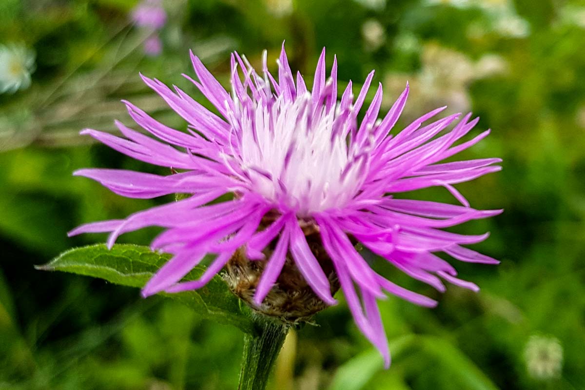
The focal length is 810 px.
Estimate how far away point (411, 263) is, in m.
0.078
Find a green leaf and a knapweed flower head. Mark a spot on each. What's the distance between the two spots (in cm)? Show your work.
Green leaf: pixel (143, 270), depth: about 8.2 cm
Knapweed flower head: pixel (298, 189), depth: about 8.2 cm
Offset across the image: about 1.8 cm
Depth offset = 8.2 - 8.2 = 0.0 cm
Straight-line distance = sqrt(offset across the image^2 + depth offset^2) = sqrt(1.8^2 + 0.0^2) = 1.8 cm
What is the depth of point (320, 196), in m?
0.083
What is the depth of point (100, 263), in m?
0.081
